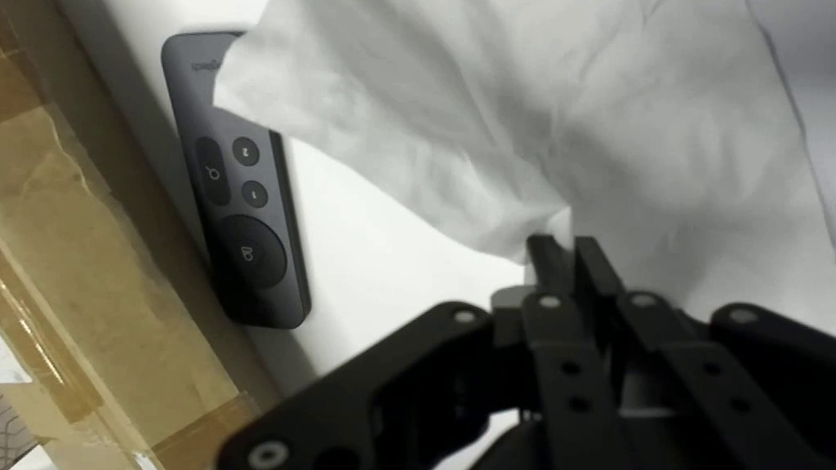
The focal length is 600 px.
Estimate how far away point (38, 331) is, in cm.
24.4
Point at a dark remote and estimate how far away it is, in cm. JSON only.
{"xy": [237, 183], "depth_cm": 26.4}
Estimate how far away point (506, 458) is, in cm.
8.7
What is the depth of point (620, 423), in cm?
8.5
